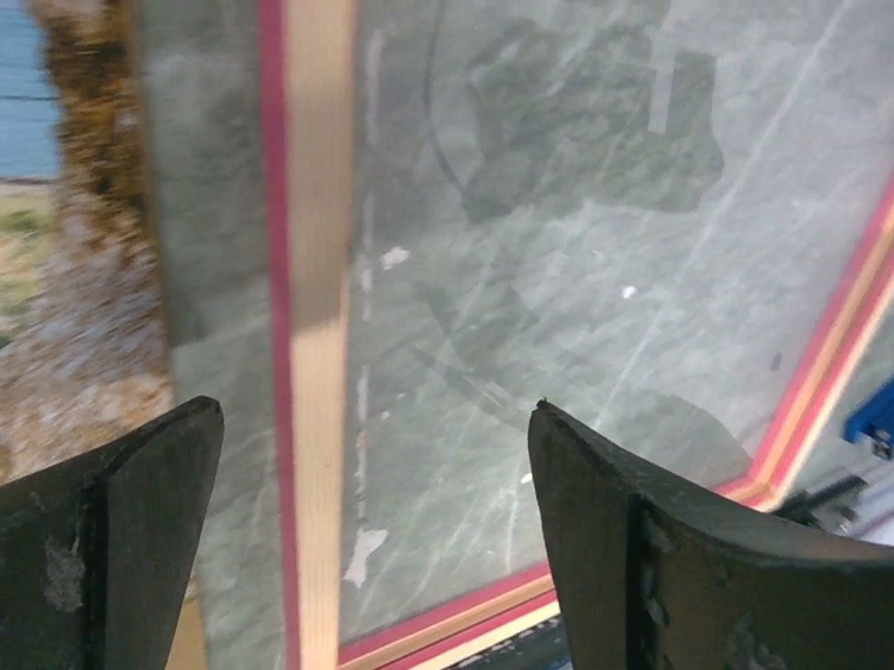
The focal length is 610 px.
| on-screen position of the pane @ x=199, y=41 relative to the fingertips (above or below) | above |
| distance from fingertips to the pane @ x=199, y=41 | 92 millimeters |
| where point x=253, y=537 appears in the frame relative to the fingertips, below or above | below |
